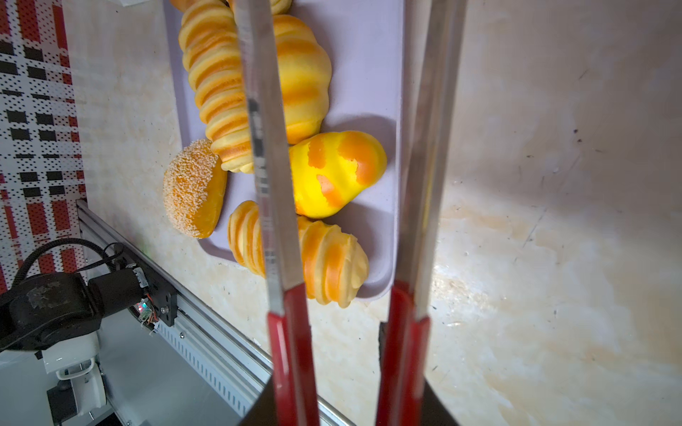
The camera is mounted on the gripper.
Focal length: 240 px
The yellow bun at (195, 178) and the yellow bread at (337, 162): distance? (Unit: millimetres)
163 millimetres
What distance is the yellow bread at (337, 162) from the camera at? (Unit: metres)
0.161 metres
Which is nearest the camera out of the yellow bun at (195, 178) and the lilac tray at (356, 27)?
The lilac tray
